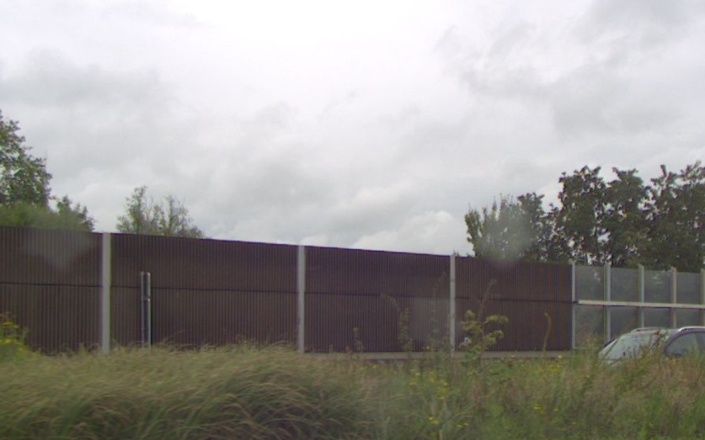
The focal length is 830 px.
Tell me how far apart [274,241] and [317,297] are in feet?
7.29

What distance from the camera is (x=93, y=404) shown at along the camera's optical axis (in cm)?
344

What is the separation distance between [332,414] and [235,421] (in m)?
0.53

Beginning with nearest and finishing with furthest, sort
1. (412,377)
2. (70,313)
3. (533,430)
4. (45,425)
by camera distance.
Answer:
(45,425) < (533,430) < (412,377) < (70,313)

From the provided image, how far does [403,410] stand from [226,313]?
20230 millimetres

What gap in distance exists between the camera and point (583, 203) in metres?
64.2

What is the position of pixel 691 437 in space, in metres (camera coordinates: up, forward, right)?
(-1.27, 4.92, 2.05)

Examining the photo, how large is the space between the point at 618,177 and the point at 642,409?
64.0m

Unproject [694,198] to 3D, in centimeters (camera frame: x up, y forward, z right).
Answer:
(139, 6150, 2505)

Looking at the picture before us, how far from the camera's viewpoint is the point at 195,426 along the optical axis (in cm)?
353

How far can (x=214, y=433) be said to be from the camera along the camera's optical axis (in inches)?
142

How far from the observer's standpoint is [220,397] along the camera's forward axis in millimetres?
3673

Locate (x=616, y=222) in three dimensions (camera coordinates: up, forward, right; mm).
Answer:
(-249, 62617, 19751)

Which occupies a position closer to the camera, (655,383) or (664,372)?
(655,383)

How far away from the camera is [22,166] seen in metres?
65.1

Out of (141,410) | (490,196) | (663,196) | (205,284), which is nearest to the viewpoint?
(141,410)

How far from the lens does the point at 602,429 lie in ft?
15.9

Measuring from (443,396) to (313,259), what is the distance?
2122 cm

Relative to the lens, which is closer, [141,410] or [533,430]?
[141,410]

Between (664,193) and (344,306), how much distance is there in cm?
4306

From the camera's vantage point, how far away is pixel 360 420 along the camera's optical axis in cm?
410

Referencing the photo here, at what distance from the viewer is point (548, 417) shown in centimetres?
461
